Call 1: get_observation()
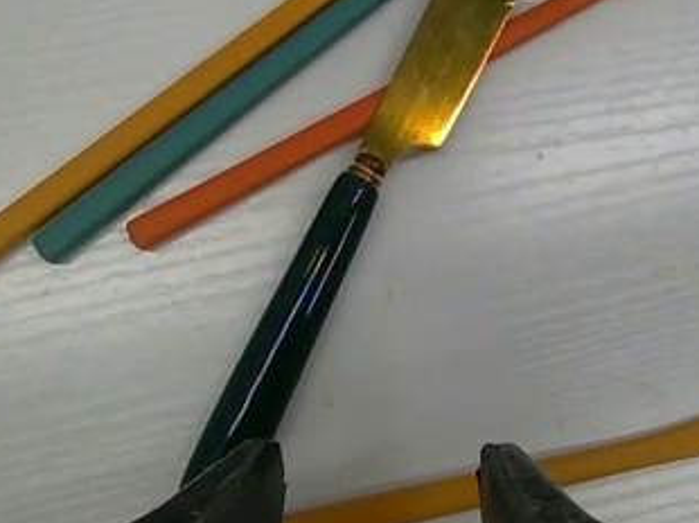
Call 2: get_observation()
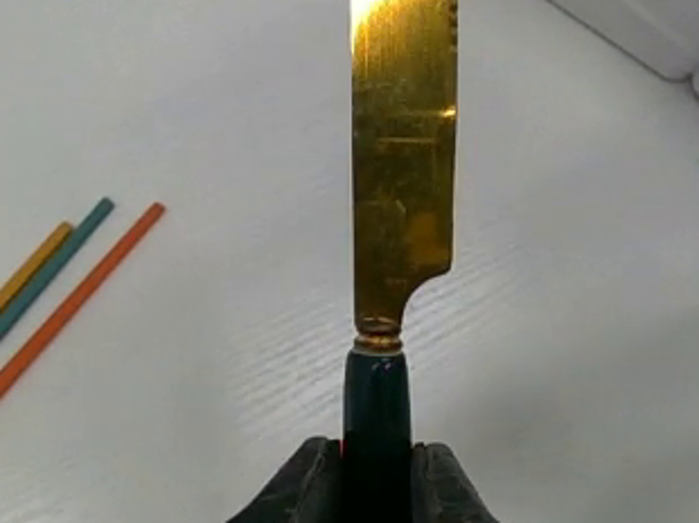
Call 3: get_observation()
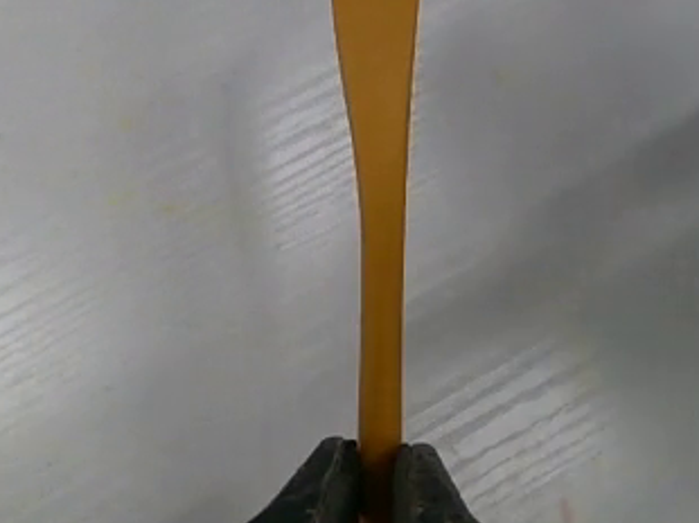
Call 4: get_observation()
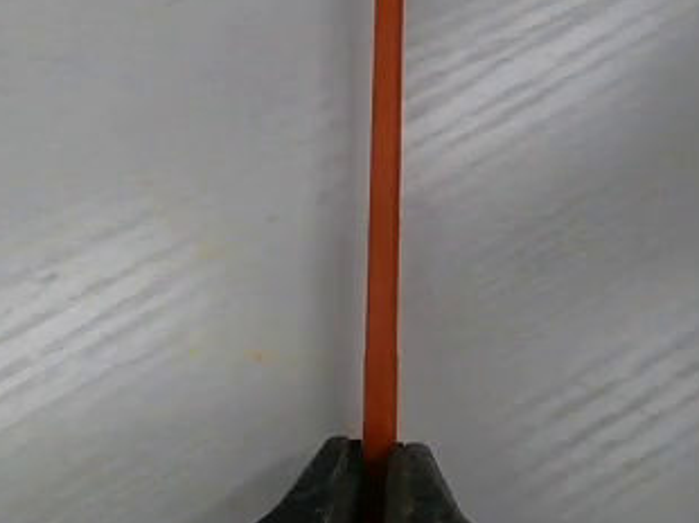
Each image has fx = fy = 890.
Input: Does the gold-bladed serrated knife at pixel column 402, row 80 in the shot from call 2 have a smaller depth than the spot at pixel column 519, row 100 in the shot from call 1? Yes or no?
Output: Yes
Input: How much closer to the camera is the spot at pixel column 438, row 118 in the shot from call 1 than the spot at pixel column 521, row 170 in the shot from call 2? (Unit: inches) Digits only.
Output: 6.0
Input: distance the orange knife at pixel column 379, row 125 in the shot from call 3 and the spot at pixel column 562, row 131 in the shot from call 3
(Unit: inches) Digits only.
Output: 4.1
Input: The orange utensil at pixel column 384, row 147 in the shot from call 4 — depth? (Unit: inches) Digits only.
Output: 6.0
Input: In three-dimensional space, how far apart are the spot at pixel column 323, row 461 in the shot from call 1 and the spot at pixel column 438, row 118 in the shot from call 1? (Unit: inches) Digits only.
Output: 3.0
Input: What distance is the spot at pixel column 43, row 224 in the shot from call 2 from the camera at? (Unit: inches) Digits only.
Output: 11.7
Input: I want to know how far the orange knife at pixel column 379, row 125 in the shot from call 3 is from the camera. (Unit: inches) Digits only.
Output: 5.6
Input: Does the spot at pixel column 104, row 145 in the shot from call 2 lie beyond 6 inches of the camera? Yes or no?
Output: Yes
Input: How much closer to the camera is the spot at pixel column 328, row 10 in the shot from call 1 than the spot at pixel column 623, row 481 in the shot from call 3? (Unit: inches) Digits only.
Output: 1.3
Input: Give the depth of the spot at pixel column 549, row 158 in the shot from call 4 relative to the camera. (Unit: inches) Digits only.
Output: 6.4
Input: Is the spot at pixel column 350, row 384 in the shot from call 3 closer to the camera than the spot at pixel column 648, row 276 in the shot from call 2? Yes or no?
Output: Yes
